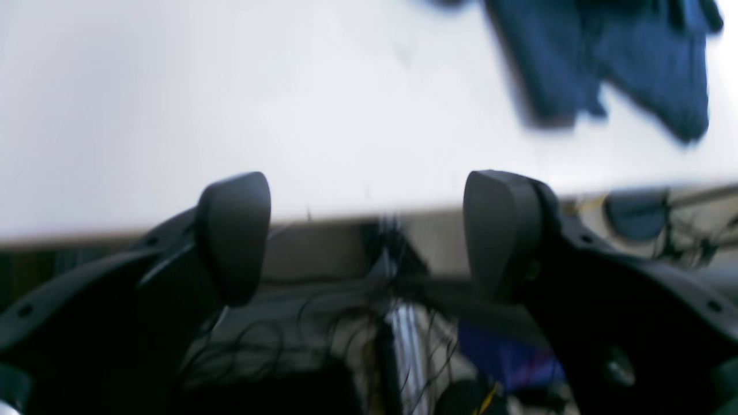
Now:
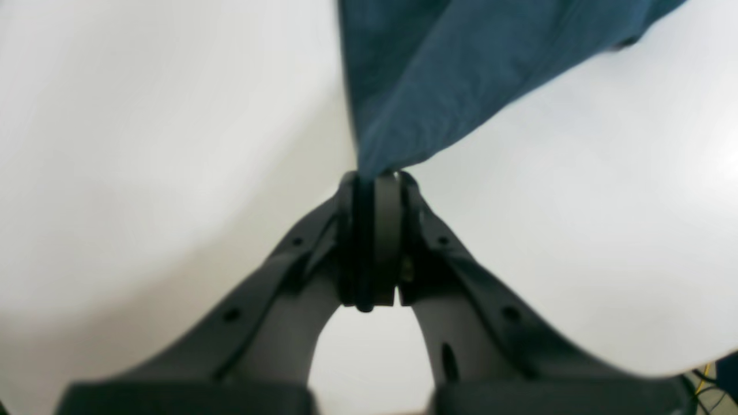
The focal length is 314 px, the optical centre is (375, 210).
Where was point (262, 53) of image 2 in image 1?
out of view
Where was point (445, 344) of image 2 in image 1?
on the gripper
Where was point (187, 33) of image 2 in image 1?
out of view
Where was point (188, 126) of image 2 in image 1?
out of view
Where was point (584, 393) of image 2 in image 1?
on the gripper
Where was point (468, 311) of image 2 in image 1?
on the gripper
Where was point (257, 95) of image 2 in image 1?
out of view
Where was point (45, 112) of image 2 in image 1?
out of view
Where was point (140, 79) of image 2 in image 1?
out of view
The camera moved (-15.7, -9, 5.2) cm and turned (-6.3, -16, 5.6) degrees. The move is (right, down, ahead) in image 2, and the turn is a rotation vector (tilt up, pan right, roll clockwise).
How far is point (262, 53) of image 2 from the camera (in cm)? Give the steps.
Match in image 1: out of view, so can't triangulate
Estimated depth ≈ 18.0 cm
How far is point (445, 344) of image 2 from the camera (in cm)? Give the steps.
Match in image 1: it moves with the camera, so can't triangulate
Estimated depth ≈ 8.1 cm
